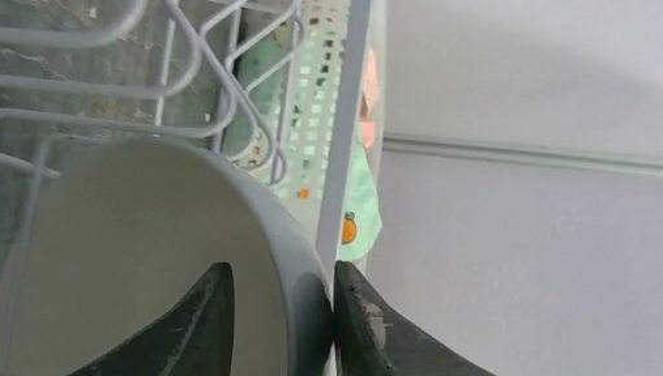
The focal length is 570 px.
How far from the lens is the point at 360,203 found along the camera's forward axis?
2.193 ft

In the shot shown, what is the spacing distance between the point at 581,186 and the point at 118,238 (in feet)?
3.266

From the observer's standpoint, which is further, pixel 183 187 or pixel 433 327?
pixel 433 327

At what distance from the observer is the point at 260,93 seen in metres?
0.416

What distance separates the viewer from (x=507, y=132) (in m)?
0.969

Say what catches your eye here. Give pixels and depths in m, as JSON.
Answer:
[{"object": "bowl", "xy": [118, 290], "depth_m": 0.167}]

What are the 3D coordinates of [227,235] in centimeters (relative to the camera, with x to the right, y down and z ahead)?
(-2.8, 1.3, 15.0)

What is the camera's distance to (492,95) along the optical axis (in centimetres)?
81.5

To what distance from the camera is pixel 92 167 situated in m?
0.161

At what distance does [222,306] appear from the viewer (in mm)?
117

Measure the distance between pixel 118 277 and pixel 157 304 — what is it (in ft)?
0.049

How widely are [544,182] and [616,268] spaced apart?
0.613ft

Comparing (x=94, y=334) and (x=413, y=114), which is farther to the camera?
(x=413, y=114)

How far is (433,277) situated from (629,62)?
0.492 m

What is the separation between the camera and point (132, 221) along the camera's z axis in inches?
6.36

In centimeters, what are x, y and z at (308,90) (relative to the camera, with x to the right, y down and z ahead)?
(-2.1, -8.7, 50.8)

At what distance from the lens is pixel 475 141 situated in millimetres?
1030
